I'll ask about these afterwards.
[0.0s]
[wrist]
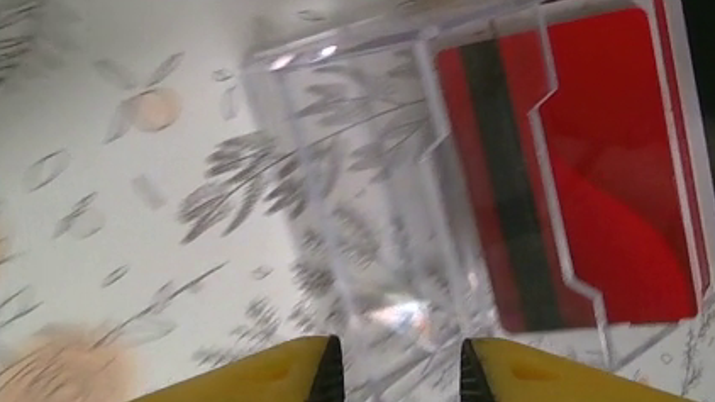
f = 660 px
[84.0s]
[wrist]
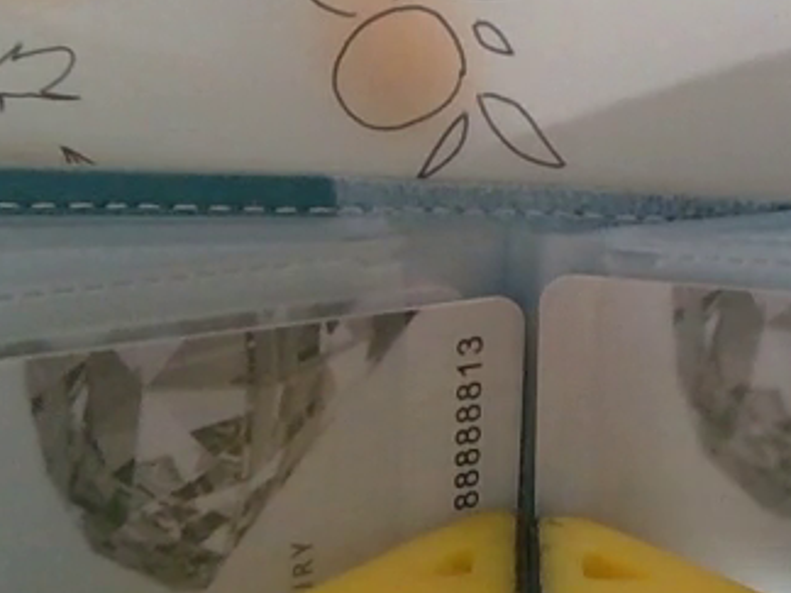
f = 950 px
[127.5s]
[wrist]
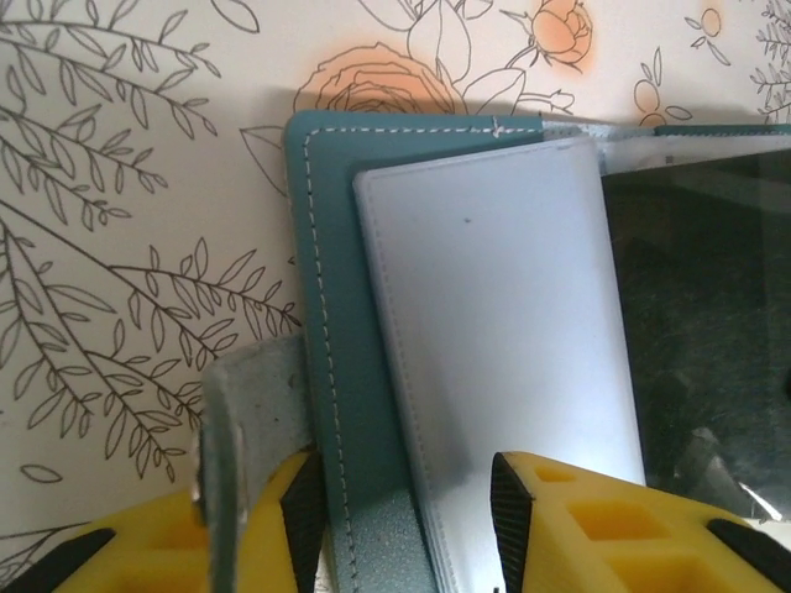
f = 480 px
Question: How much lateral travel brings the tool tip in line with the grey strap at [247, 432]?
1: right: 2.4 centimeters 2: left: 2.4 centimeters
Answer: 2

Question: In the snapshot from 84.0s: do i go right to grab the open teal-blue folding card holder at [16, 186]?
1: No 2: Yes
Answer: 1

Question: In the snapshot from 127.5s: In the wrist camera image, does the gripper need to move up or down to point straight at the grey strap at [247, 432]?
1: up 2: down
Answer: 1

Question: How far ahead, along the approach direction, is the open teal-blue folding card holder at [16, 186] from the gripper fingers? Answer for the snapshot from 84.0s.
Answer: 1.1 centimeters

